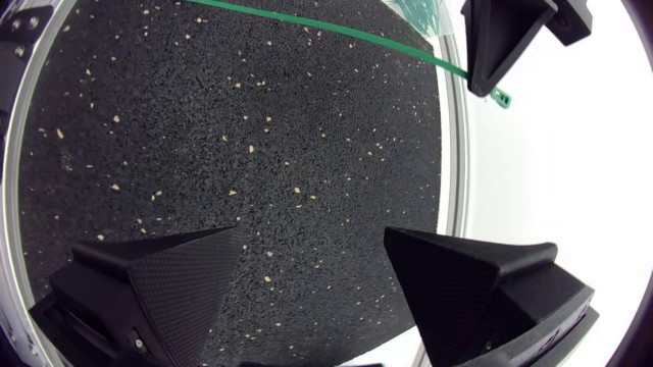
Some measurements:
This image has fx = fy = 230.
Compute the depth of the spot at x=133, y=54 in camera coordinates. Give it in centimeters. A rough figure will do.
13 cm
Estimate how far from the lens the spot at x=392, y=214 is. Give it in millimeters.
305 mm
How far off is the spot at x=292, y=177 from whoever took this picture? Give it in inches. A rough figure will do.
9 in
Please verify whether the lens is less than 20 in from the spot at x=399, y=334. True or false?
true
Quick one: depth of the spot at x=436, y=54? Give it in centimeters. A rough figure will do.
46 cm
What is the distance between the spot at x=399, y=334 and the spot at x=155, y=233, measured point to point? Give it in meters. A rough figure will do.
0.42 m
